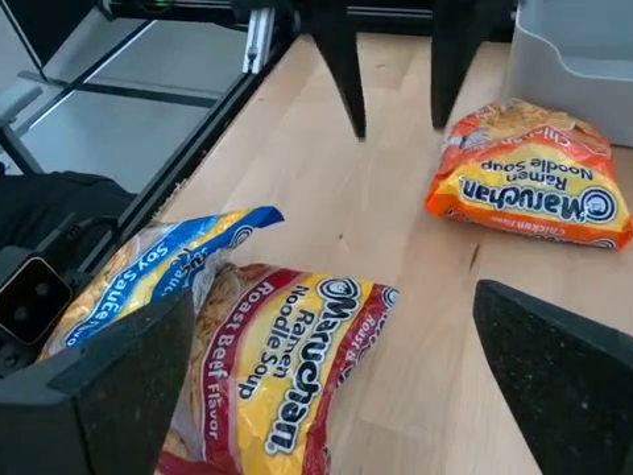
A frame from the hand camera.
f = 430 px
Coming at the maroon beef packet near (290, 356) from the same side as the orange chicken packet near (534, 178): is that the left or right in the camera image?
right
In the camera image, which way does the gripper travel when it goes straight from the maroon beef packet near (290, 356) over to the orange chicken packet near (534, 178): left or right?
right
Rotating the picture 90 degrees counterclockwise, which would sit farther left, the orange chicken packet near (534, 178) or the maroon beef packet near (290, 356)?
the orange chicken packet
